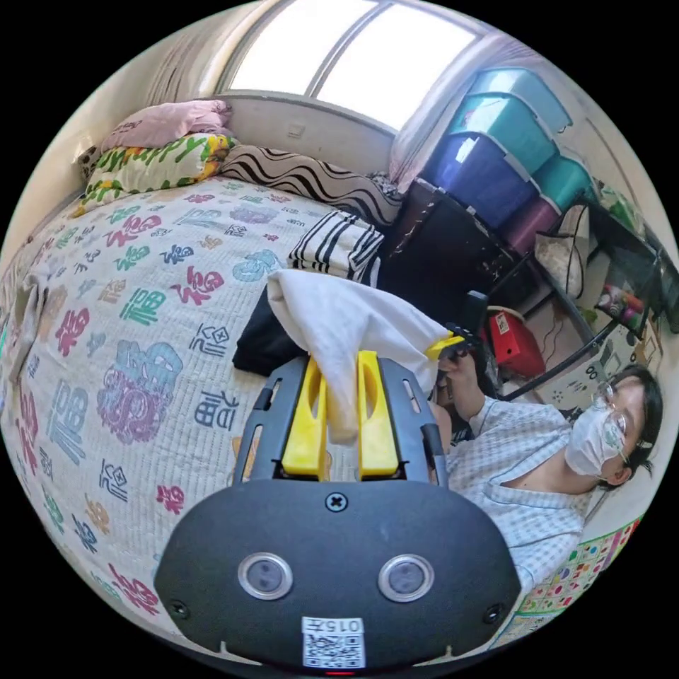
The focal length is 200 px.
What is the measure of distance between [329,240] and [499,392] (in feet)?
3.046

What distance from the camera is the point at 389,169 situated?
94.4cm

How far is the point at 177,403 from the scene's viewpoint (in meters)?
0.261

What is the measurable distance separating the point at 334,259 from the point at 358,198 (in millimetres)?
812

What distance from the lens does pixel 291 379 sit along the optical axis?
9.5 cm

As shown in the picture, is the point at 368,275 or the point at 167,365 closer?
the point at 167,365

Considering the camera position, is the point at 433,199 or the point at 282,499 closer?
the point at 282,499

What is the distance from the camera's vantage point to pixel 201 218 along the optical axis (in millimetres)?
505

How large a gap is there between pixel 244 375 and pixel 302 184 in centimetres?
107.3

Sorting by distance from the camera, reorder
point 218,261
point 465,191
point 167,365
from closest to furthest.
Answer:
point 167,365, point 218,261, point 465,191

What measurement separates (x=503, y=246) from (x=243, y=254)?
114.7 cm

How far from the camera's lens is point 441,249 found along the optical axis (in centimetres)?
82.4

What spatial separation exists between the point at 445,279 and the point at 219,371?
3.505ft

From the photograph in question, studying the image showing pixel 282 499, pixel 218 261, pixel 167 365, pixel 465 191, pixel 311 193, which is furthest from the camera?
pixel 311 193

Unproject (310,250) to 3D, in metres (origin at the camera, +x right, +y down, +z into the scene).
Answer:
(-0.073, -0.223, 0.428)

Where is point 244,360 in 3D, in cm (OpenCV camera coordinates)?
(-17.8, 2.6, 33.8)

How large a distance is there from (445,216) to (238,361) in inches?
37.49

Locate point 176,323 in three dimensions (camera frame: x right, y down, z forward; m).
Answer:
(-0.340, -0.046, 0.323)

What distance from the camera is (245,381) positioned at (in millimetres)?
338

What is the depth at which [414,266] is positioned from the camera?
92.1cm

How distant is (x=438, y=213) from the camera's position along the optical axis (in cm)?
69.1

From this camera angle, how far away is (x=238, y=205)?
63.2 cm
